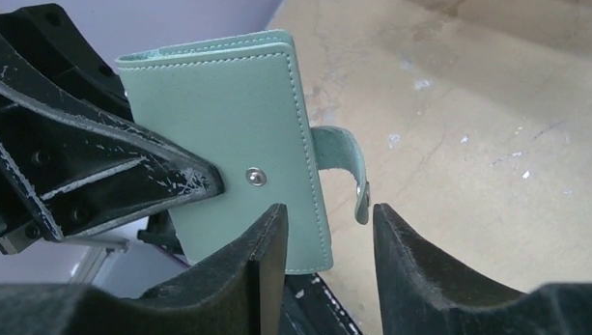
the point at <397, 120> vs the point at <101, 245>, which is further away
the point at <101, 245>

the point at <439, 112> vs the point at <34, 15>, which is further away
the point at <439, 112>

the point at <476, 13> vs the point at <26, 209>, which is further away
the point at <476, 13>

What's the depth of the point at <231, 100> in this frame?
about 16.2 centimetres

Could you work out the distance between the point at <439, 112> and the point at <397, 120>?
about 5.3 centimetres

